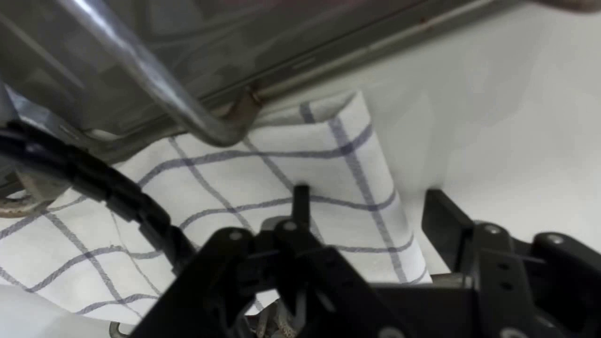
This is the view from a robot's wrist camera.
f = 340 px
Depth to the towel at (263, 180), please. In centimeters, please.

16.1 cm.

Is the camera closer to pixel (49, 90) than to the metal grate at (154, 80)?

Nope.

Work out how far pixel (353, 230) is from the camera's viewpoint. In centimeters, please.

17.6 cm.

